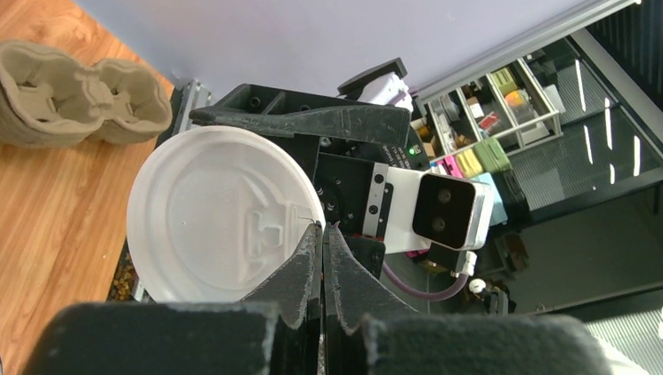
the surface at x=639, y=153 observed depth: 3.38 metres.
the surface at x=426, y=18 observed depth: 0.71 metres.
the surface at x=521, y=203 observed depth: 3.65 metres.
